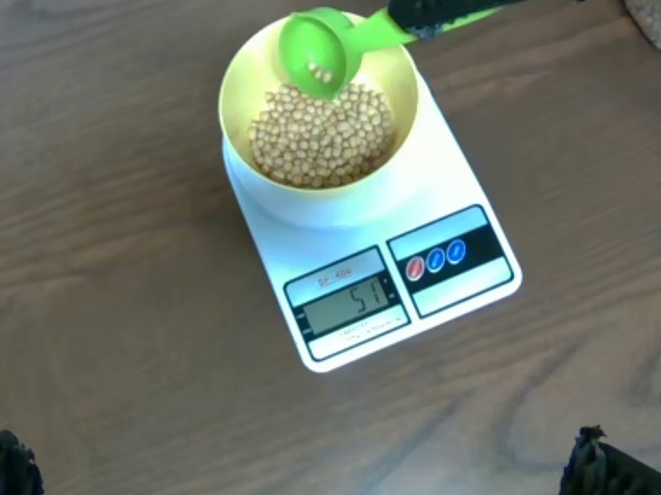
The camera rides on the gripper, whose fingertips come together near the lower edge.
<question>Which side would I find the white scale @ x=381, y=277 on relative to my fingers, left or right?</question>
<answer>right</answer>
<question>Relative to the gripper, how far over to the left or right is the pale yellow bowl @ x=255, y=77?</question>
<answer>left: 3.1 centimeters</answer>
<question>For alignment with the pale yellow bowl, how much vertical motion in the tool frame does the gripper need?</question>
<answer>up: 2.8 centimeters</answer>
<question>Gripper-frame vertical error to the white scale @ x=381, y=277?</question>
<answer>down: 8.9 centimeters</answer>
